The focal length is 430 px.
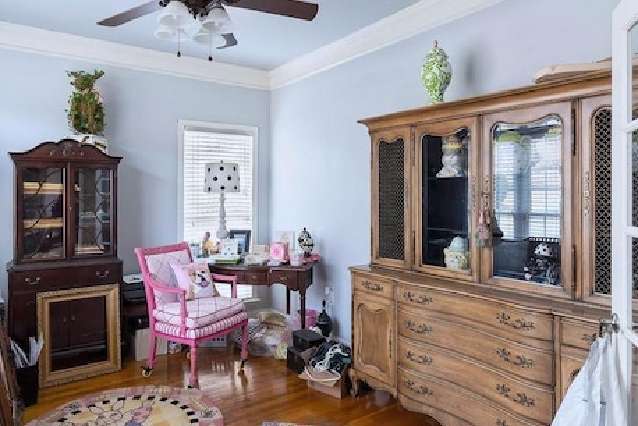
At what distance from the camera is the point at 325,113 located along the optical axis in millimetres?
3942

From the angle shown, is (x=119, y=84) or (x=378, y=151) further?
(x=119, y=84)

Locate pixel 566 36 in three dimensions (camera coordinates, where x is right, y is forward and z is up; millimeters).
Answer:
(1304, 2329, 940)

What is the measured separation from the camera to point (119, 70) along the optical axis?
371cm

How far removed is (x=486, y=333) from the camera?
2236mm

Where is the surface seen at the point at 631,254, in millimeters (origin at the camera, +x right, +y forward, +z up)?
(992, 1457, -127)

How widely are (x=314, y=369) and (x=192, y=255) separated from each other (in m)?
1.59

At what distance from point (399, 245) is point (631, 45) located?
5.56 feet

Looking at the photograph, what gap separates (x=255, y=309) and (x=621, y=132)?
147 inches

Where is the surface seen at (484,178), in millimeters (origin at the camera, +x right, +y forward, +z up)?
(884, 2385, 190)

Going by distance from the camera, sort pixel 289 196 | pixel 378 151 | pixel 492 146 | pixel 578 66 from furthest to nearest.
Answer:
pixel 289 196
pixel 378 151
pixel 492 146
pixel 578 66

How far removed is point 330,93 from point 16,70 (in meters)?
2.63

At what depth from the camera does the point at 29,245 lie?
3123 mm

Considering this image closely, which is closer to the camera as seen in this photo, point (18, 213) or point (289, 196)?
point (18, 213)

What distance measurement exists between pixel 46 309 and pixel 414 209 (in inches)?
108

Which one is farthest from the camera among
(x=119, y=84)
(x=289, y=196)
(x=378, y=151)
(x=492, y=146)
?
(x=289, y=196)

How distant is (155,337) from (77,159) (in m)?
1.53

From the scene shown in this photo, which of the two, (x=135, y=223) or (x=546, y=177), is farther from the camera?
(x=135, y=223)

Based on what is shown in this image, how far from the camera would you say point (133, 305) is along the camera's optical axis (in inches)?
138

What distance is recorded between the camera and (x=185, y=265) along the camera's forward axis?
11.4ft

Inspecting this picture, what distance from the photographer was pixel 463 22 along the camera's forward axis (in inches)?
110

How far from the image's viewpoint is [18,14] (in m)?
2.96

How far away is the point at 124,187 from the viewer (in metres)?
3.81
